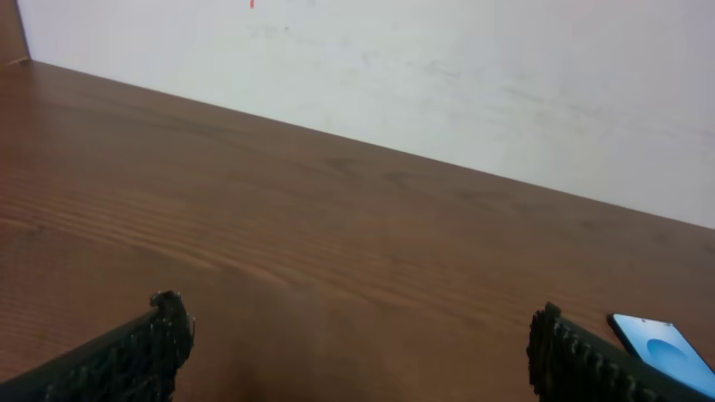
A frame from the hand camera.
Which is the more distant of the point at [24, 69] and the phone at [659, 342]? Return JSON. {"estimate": "point at [24, 69]"}
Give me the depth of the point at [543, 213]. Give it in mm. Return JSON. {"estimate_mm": 551}
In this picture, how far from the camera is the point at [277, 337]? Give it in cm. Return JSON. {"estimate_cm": 27.0}
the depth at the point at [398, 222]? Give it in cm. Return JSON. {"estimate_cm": 43.6}
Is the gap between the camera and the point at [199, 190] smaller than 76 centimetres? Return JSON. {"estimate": true}
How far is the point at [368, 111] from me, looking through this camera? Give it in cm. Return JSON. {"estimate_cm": 58.7}
